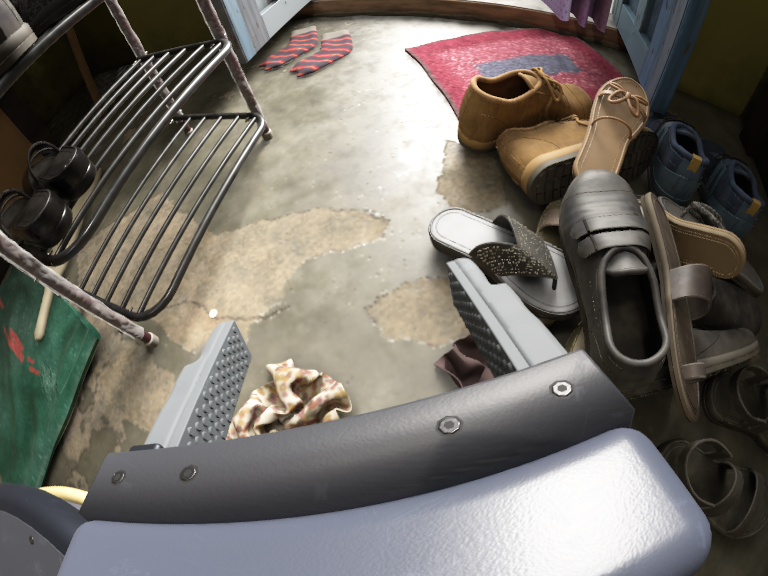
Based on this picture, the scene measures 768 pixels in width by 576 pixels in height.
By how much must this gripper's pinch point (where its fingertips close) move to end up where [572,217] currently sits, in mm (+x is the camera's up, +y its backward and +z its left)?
(90, -232, -231)

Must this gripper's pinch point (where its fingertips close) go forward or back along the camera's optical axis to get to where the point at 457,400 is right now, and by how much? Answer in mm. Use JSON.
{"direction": "back", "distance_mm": 91}

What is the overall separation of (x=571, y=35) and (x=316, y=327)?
972 mm

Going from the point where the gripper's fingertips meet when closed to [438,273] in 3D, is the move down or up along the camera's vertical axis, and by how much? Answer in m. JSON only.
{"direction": "up", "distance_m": 0.030}

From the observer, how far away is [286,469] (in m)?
0.058

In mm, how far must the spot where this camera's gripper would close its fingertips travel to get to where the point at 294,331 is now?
360

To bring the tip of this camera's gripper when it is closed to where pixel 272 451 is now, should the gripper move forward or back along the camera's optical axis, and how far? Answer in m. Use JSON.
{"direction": "back", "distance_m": 0.092}

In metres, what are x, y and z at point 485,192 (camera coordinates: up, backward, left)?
(0.149, -0.559, -0.158)

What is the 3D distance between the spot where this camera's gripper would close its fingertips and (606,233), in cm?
29.8

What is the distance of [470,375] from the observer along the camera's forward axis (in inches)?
17.14

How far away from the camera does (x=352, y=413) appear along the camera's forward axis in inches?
17.27

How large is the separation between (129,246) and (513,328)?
29.43 inches

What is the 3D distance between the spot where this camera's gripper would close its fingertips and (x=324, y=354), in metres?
0.336

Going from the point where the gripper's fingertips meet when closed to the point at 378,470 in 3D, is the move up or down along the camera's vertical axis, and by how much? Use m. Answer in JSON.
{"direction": "down", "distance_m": 0.019}

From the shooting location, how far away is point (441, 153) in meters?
0.606

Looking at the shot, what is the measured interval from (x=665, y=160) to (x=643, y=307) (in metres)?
0.313

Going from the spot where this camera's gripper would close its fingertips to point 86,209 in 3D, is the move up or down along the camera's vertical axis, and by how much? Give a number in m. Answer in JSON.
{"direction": "up", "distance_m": 0.102}

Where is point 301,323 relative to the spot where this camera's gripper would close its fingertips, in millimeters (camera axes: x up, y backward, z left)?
(-38, -345, 95)

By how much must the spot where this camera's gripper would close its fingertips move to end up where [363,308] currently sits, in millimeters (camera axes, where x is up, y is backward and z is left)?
(-17, -343, 10)

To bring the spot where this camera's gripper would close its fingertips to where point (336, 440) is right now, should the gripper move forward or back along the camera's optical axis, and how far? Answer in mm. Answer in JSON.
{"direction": "back", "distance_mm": 93}
